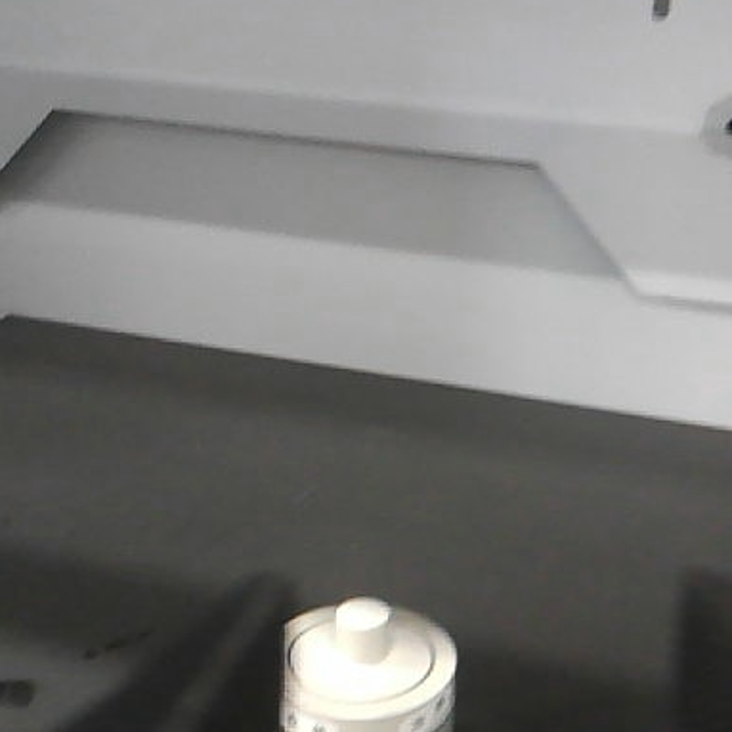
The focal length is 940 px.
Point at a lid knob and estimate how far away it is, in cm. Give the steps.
Position in the image: (362, 620)
Opposite edges: (363, 599), (363, 662)
Size in pixels = 662 - 599 = 63 px
Real size: about 2.7 cm
Distance from the camera = focal length * real size / size in pixels = 940 * 2.7 / 63 = 40.3 cm
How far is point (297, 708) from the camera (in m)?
0.38
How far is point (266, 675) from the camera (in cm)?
10.0
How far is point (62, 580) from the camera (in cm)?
58.1
